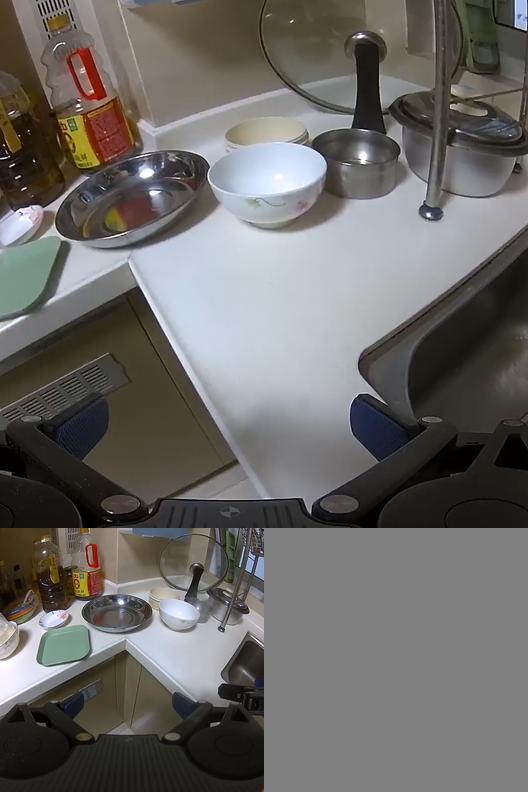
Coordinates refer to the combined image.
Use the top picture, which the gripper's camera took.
distance the spot at pixel [469, 204] to the spot at pixel [124, 191] (cm): 47.3
distance the spot at pixel [88, 164] to the spot at pixel [214, 326] (cm): 42.6
distance the spot at pixel [488, 317] to the spot at pixel [434, 139] (cm): 22.6
the spot at pixel [214, 326] observed depth (cm): 32.3
closer: the spot at pixel [118, 154] or the spot at pixel [469, 204]: spot at pixel [469, 204]
the spot at pixel [88, 164] camera depth (cm): 57.8
the spot at pixel [434, 139] vs the spot at pixel [488, 317] closest: spot at pixel [434, 139]
